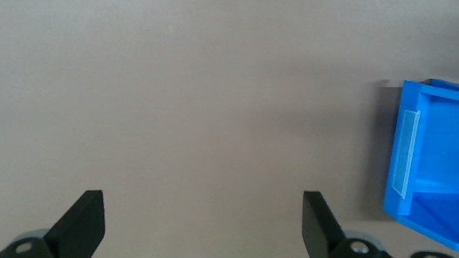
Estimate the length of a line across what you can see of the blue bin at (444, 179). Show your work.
Physical size: about 26.5 cm
Edges: (442, 80), (442, 243)
Apparent size = 243 - 80 = 163 px
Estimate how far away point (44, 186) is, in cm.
65.6
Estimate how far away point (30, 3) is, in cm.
59.2
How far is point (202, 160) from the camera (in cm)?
64.1
